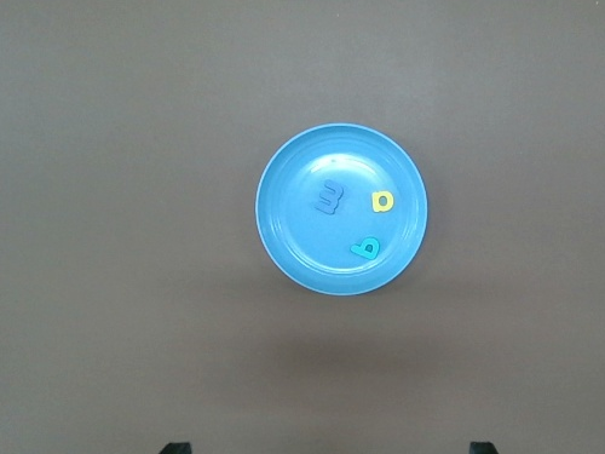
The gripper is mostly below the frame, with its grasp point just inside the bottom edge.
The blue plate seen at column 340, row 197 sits 42 cm from the gripper's fingertips.
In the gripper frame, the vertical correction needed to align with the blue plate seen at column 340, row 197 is 12 cm up.
